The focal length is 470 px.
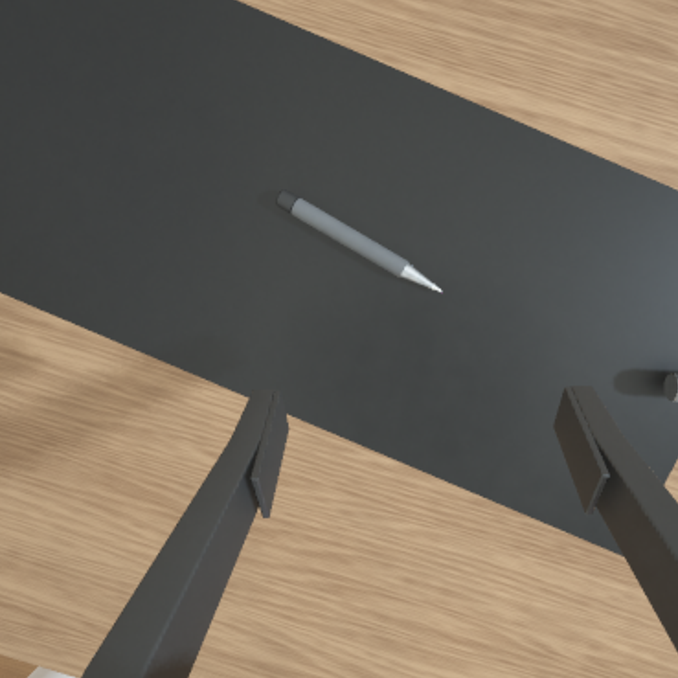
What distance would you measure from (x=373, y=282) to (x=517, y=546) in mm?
183

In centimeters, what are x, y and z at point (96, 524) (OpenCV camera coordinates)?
(-15.1, 11.9, 32.1)

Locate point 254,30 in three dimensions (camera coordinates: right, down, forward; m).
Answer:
(-0.044, -0.169, 0.267)

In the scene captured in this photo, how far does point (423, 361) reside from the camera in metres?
0.273

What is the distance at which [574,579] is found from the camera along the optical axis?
27.5 centimetres

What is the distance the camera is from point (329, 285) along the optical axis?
0.909ft

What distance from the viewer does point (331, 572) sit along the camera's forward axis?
0.299m

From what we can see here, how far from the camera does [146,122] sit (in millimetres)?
283

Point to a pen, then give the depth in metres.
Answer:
(351, 237), 0.261 metres

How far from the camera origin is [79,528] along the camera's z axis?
323mm

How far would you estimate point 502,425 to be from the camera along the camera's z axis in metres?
0.270

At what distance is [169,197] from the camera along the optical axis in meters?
0.286
